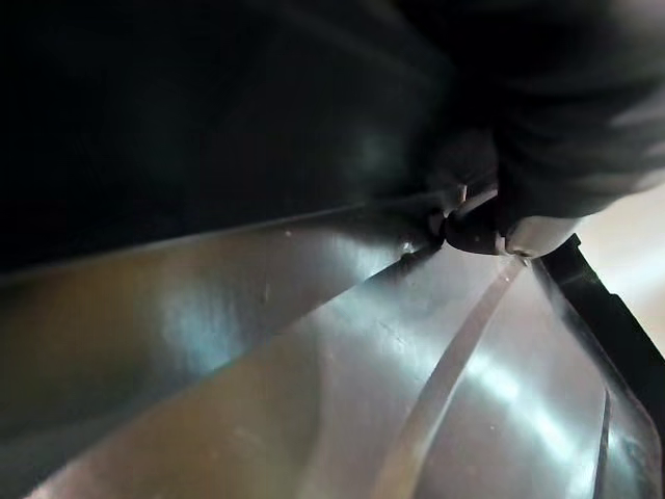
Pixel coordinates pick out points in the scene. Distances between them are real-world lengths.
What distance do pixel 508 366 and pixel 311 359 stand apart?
0.087 m

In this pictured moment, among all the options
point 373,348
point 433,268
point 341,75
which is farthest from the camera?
point 433,268

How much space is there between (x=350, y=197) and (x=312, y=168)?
21 millimetres

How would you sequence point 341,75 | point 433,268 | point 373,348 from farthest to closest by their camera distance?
point 433,268
point 373,348
point 341,75

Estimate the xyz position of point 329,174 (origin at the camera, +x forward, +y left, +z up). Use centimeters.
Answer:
(7.7, 0.3, 2.1)

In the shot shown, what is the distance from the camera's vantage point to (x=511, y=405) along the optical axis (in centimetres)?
10.9

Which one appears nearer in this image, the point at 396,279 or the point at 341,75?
the point at 341,75

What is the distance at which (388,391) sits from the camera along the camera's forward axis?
80 millimetres

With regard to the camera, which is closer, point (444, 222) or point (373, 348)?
point (373, 348)

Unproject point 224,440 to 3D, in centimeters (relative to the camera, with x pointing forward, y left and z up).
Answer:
(5.5, 2.1, -3.2)

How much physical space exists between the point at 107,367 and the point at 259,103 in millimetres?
49

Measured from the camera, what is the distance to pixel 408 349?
0.092 metres

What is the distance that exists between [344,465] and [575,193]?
0.076 m

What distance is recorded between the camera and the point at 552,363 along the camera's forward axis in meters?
0.137

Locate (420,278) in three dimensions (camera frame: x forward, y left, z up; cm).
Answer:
(11.0, -2.7, -0.6)

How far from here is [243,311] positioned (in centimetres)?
6.3

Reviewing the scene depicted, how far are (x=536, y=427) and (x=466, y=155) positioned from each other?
98 mm

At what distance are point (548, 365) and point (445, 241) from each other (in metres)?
0.071

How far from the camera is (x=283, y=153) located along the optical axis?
62mm

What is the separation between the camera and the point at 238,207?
0.063 meters

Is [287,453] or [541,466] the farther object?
[541,466]

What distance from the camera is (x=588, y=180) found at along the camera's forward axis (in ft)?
0.207

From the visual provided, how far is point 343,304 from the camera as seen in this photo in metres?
0.083
